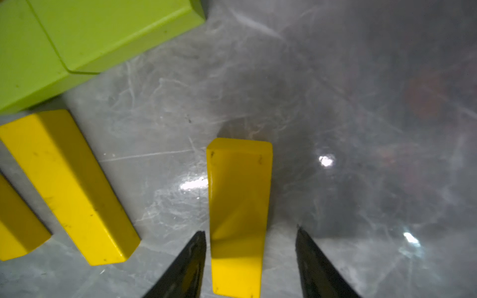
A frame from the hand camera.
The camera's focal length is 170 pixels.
What planar move lines the claw up with the green bar at (x=77, y=38), no forward motion in cm? Round it. -> 7 centimetres left, 9 centimetres up
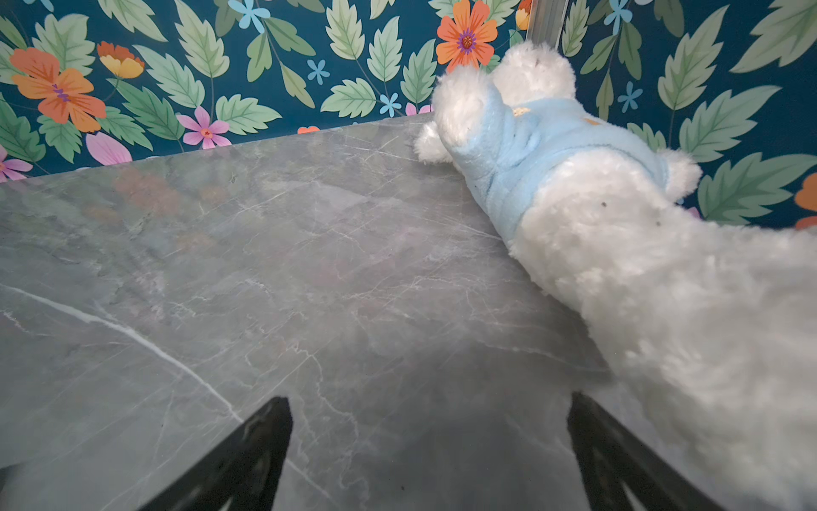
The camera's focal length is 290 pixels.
What planar move lines the claw up with the white plush bear at (x=618, y=266), no forward motion in cm? Round it. -> 8 centimetres right, 3 centimetres up
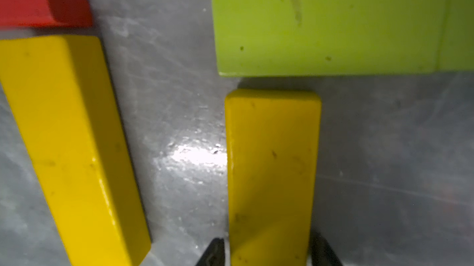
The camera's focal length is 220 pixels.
What planar move lines the claw up with the yellow block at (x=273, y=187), no forward motion in cm? Round it. -> 0 centimetres right, 4 centimetres up
